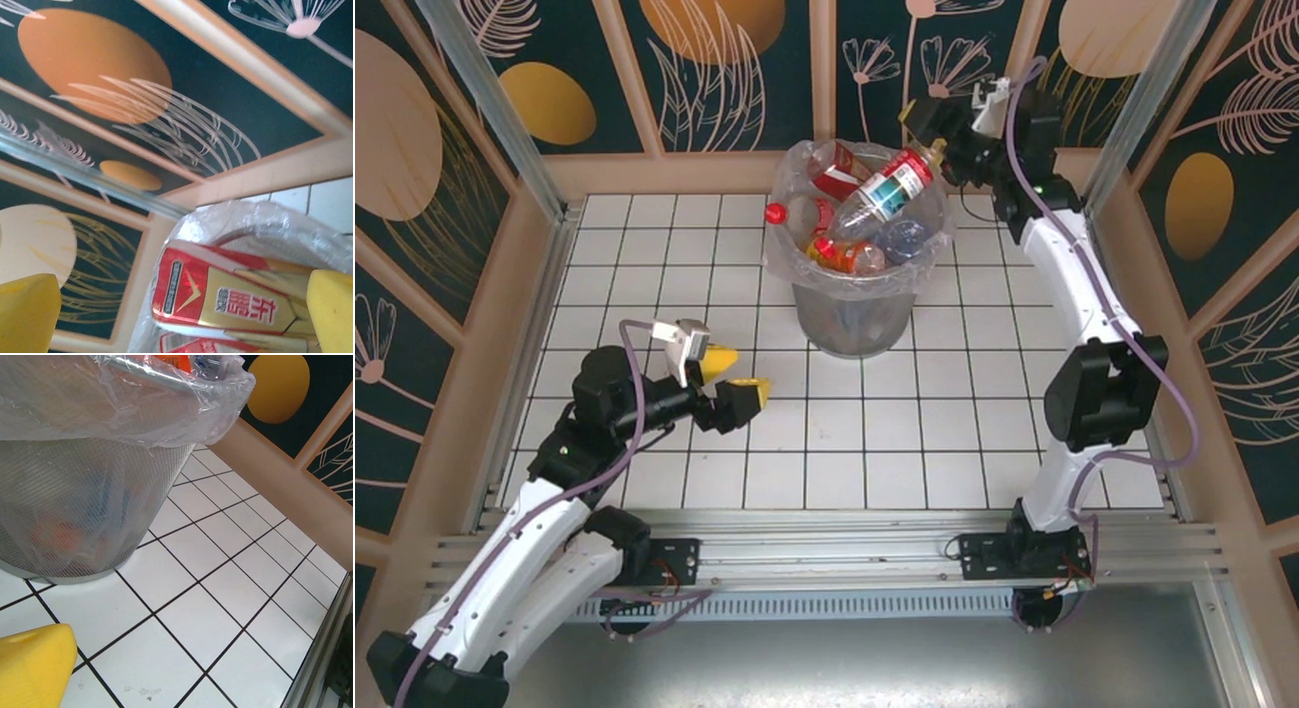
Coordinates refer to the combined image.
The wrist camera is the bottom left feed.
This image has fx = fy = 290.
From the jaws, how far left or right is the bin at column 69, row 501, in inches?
left by 5.3 in
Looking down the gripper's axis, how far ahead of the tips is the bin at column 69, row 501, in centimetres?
17.8 cm
